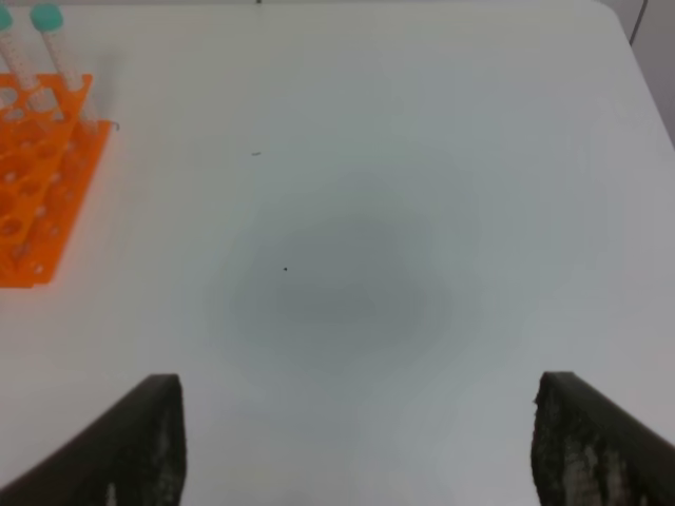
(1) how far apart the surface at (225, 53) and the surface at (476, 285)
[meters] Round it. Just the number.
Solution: 0.34
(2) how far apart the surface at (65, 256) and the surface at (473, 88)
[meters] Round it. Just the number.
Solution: 0.37
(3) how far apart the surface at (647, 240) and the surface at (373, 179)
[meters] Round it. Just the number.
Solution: 0.21
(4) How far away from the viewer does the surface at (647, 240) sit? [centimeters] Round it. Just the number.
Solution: 48
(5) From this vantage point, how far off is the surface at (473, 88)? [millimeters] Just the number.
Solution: 587
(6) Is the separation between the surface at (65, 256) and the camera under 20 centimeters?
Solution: no
